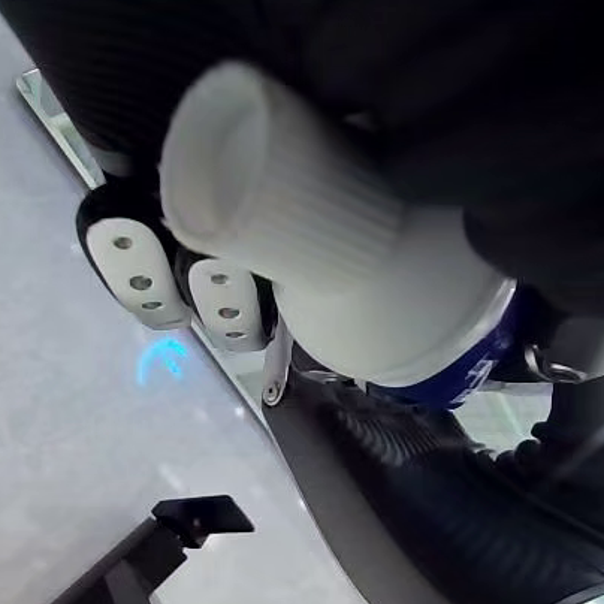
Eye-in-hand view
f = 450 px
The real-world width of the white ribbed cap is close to 2.2 cm.
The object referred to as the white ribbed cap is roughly 3.5 cm long.
